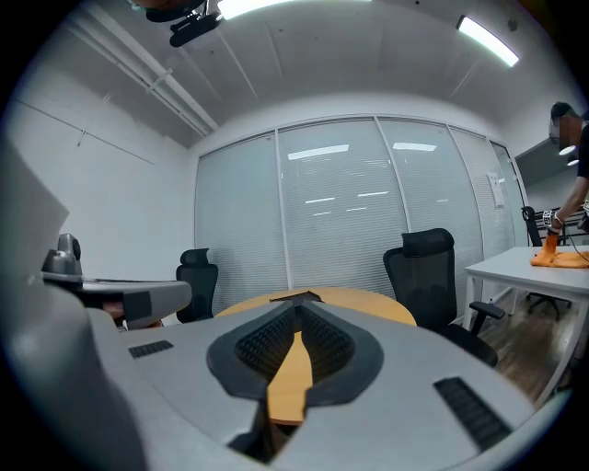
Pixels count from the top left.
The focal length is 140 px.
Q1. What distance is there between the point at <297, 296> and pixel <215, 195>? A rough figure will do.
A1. 1363 mm

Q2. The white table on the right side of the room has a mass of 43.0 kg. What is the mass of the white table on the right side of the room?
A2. The mass of the white table is 43.0 kg.

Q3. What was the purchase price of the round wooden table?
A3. Cannot be determined from the photo.

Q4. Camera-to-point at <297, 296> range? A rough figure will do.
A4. 747 mm

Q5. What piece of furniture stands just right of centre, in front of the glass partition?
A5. A black office chair.

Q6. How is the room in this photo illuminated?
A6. The room is illuminated by bright linear lights on the ceiling.

